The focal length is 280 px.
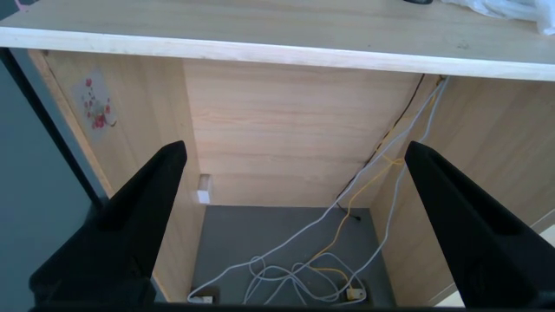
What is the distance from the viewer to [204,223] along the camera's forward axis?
118.1 centimetres

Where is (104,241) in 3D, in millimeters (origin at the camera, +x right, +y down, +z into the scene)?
(-49, 21, 82)

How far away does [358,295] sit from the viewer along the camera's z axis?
105.9cm

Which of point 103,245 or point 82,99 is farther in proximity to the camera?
point 82,99

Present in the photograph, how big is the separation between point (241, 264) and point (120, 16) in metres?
0.964

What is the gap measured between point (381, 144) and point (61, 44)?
940 millimetres

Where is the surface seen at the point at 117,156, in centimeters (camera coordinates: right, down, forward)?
(-24.3, -1.2, 44.1)

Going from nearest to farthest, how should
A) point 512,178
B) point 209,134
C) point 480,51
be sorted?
point 480,51 → point 512,178 → point 209,134

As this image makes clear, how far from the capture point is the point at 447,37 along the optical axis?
12.44 inches

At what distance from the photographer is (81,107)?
344 millimetres

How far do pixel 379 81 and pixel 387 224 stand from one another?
1.852 ft

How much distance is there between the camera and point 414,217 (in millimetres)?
966

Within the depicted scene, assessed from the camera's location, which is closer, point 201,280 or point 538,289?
point 538,289

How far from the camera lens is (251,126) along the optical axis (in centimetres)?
94.1

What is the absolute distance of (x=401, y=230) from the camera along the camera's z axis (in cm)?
104.2

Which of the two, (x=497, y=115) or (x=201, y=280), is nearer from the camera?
(x=497, y=115)

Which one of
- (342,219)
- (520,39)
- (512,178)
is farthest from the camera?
(342,219)

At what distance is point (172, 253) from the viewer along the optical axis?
0.765 meters

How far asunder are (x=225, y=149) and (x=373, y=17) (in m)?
0.738

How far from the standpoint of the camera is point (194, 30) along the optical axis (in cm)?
26.8

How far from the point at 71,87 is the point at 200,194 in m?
0.753

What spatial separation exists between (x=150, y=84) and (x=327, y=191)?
0.822m

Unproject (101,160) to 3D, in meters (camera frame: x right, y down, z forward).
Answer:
(-0.241, -0.005, 0.398)
